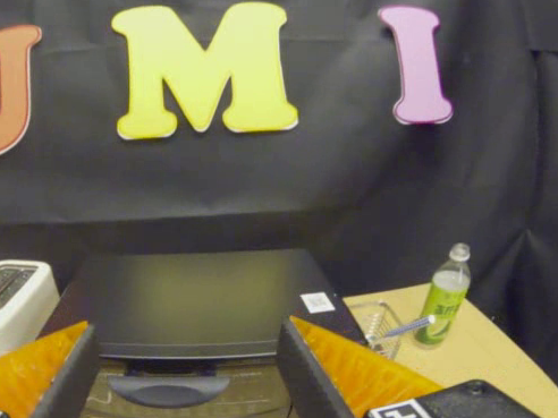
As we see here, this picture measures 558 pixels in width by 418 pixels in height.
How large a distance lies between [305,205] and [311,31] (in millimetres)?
398

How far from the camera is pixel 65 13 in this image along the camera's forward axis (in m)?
0.508

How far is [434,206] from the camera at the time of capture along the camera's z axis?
795mm

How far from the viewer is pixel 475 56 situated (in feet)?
2.406

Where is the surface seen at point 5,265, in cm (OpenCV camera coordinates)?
(-41.3, 11.2, 44.1)

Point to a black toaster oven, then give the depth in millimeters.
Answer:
[195,304], 375 millimeters

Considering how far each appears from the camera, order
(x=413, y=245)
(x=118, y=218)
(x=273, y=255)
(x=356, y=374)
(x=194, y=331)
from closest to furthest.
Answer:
(x=356, y=374) → (x=194, y=331) → (x=273, y=255) → (x=118, y=218) → (x=413, y=245)

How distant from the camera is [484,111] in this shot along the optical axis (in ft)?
2.523

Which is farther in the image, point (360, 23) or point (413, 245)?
point (413, 245)

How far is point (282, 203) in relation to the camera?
27.49 inches

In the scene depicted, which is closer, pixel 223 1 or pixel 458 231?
pixel 223 1

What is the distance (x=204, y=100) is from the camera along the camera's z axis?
0.627 m

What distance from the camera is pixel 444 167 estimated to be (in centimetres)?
77.6

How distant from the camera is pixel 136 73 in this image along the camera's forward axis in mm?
583

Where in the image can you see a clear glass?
[375, 325]

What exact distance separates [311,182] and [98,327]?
19.61 inches

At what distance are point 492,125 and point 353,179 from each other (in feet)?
1.446

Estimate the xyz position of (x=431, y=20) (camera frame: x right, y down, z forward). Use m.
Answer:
(0.388, -0.473, 0.682)

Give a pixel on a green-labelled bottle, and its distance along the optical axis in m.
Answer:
[446, 295], 0.480 m

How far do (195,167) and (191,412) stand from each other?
1.555 ft
